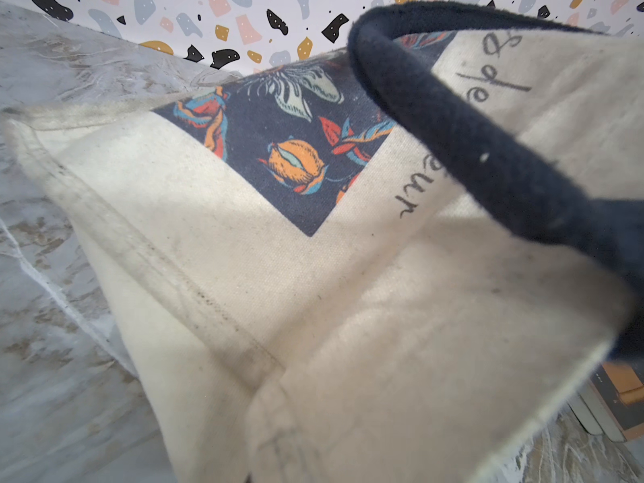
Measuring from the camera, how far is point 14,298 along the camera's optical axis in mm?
167

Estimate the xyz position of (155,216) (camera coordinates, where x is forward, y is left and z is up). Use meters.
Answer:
(0.103, 0.066, 0.009)

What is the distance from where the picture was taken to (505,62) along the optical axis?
4.90 inches

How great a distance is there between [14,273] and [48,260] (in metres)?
0.020

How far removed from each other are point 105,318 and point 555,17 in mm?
805

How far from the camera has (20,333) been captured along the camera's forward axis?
0.519 feet

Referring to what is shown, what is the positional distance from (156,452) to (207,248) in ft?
0.461

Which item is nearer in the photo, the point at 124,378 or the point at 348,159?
the point at 348,159

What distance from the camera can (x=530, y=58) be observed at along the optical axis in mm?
121

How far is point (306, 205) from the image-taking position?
139mm

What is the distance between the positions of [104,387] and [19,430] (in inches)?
1.61

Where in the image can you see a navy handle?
(480,147)

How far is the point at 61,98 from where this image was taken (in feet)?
0.928

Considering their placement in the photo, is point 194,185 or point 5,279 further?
point 5,279

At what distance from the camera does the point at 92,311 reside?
18.2 cm

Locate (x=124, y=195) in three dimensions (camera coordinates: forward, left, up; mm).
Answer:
(104, 80, 17)

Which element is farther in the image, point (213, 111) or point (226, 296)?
point (213, 111)

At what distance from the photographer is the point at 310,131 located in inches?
5.83
